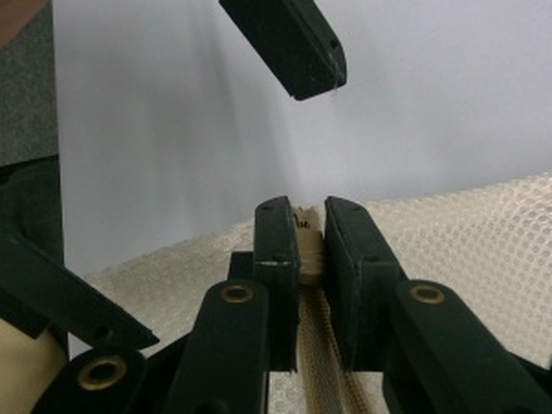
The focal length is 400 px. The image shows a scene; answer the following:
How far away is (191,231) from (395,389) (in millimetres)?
107

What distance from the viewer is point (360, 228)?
8.4 centimetres

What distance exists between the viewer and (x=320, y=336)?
91mm

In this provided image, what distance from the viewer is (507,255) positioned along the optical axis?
13.8 centimetres

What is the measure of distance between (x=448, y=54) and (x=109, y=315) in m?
0.178

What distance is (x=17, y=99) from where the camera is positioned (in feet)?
2.842

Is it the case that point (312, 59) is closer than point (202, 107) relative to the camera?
Yes

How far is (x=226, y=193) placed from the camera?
0.163 meters

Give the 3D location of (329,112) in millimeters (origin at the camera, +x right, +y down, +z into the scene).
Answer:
(23, -41, 174)

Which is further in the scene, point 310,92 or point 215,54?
point 215,54

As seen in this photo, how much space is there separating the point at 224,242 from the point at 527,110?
0.142 meters

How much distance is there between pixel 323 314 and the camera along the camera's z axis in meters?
0.090

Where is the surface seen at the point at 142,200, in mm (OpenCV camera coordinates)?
(-55, -3, 163)

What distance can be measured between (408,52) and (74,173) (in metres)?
0.158

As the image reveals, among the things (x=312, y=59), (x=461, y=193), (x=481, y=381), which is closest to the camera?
(x=481, y=381)

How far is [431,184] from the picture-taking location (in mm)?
163

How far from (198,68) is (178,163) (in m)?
0.048

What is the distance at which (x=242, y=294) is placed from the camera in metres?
0.068

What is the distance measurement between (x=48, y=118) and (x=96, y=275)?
848 millimetres

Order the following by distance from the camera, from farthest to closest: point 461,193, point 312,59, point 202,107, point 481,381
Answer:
point 202,107 → point 461,193 → point 312,59 → point 481,381

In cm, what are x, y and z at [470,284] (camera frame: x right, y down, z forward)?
(6.7, 2.7, 13.7)

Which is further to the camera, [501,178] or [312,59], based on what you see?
[501,178]

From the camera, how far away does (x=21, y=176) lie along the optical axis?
26.4 cm
